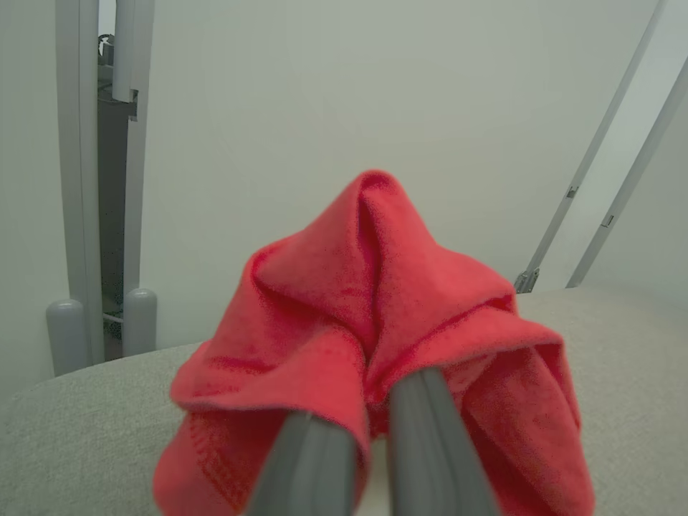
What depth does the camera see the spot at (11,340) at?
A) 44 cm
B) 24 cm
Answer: A
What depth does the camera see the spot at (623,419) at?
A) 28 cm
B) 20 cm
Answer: A
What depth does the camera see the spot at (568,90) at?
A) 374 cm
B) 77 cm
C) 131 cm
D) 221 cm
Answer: B
